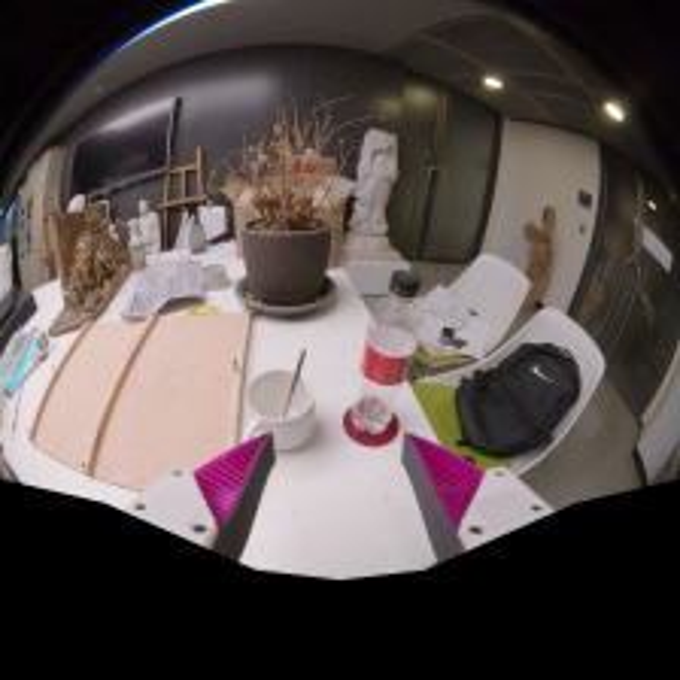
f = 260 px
Identify the one closer to the camera: point x=302, y=344 or the plastic bottle at pixel x=387, y=344. If it isn't there, say 'skip'.
plastic bottle at pixel x=387, y=344
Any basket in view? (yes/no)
No
I need the depth offset of point x=532, y=180 relative to point x=411, y=429, please. In centimeters, please. Number only.
183.5
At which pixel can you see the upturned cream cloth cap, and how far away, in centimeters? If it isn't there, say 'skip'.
skip
Need to know the nearer one: the white cup at pixel x=280, y=399 or point x=302, y=547. If it isn't there, say 'skip'.
point x=302, y=547
Say the depth of the red coaster at pixel x=371, y=432. In centimeters, please. Number only. If it isn't there, say 'skip'.
38.3
